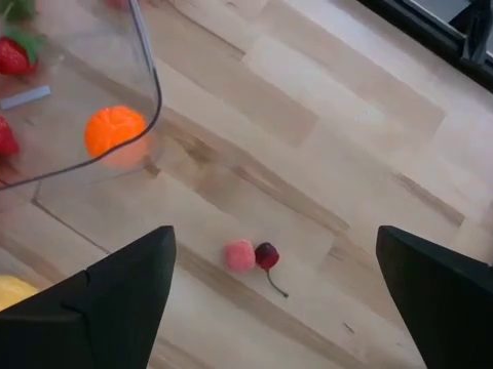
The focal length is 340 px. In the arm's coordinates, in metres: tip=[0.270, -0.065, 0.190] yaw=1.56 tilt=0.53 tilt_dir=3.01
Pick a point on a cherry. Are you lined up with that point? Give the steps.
Cherry: pixel (267, 256)
Spot straight below the gripper: (250, 241)
Gap right in the image ≈ 0.014 m
Gap up in the image ≈ -0.013 m
Image right, in the arm's axes = (cos(yaw), sin(yaw)) = (cos(1.56), sin(1.56)) = (0.011, 1.000)
Image up, in the arm's axes = (-sin(yaw), cos(yaw)) = (-1.000, 0.011)
Move = gap right * image right + gap up * image up = 0.014 * (0.011, 1.000) + (-0.013) * (-1.000, 0.011) = (0.013, 0.014) m
Target = tip + move = (0.270, -0.065) + (0.013, 0.014) = (0.283, -0.051) m
Length of the move = sqrt(0.013^2 + 0.014^2) = 0.019 m
Lined up (within 0.02 m)? 0.019 < 0.02, so yes
